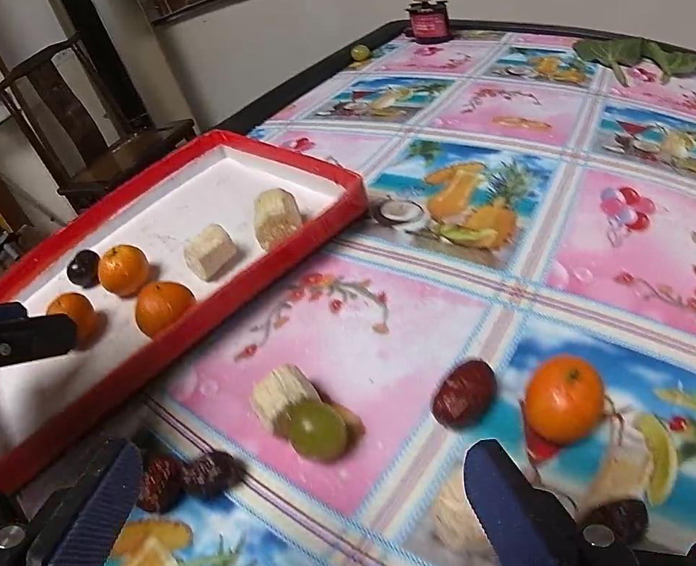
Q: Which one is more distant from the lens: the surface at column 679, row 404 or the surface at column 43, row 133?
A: The surface at column 43, row 133
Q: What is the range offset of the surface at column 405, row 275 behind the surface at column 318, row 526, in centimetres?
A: 9 centimetres
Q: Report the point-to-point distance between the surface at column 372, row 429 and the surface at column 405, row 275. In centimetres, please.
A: 10 centimetres
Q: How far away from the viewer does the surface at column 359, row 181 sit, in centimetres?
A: 28 centimetres
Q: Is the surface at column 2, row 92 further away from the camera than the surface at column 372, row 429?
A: Yes
